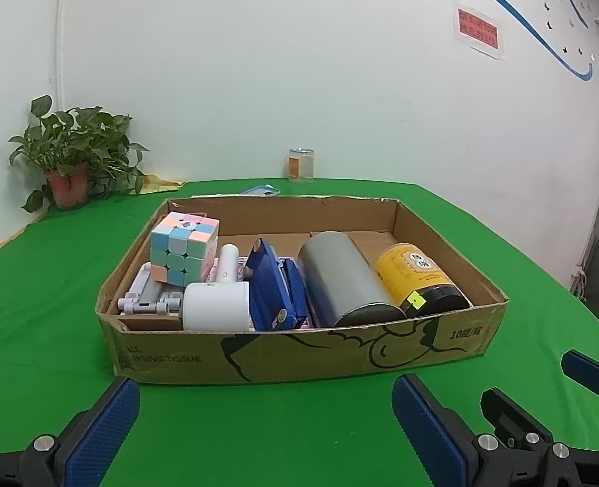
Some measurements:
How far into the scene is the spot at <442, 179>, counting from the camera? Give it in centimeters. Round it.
126 centimeters

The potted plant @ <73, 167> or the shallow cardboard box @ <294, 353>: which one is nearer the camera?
the shallow cardboard box

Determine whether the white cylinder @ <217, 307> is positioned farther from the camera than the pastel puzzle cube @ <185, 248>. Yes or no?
no

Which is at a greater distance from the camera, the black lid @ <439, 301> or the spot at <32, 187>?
the spot at <32, 187>

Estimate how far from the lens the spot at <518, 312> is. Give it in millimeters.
431 millimeters

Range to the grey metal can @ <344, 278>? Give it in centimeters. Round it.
32 centimeters

